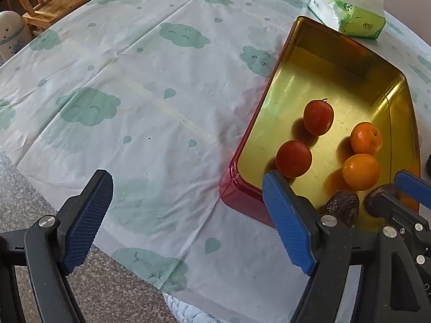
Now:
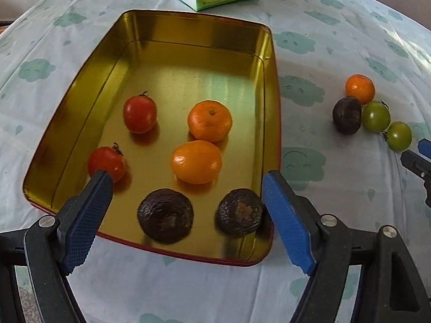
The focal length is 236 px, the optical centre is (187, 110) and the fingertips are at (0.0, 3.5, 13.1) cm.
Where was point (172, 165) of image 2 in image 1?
[346, 170]
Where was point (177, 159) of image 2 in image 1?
[352, 166]
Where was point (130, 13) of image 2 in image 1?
[303, 19]
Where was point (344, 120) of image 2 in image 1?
out of view
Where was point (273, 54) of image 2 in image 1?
[410, 100]
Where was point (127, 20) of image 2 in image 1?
[298, 24]
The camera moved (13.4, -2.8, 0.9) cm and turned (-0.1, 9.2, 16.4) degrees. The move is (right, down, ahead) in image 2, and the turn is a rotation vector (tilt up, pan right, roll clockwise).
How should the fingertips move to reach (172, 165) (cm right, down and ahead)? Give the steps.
Same point in image 1: (346, 170)
Lens distortion: too large to triangulate
Depth by eye ≈ 17.8 cm
Right of the camera = (x − centre x) × depth / focal length = (172 − 187) × 17.8 / 236 = -1.1 cm
Down from the camera = (y − centre y) × depth / focal length = (165 − 110) × 17.8 / 236 = 4.1 cm
Offset = (right, down, depth) − fingertips = (-1.1, 4.1, 17.8) − (0.0, 3.5, 13.1) = (-1.1, 0.6, 4.7) cm
Between the fingers? no
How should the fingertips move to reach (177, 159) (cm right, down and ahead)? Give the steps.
Same point in image 1: (352, 166)
Lens distortion: too large to triangulate
Depth by eye ≈ 17.6 cm
Right of the camera = (x − centre x) × depth / focal length = (177 − 187) × 17.6 / 236 = -0.7 cm
Down from the camera = (y − centre y) × depth / focal length = (159 − 110) × 17.6 / 236 = 3.7 cm
Offset = (right, down, depth) − fingertips = (-0.7, 3.7, 17.6) − (0.0, 3.5, 13.1) = (-0.7, 0.2, 4.5) cm
Between the fingers? no
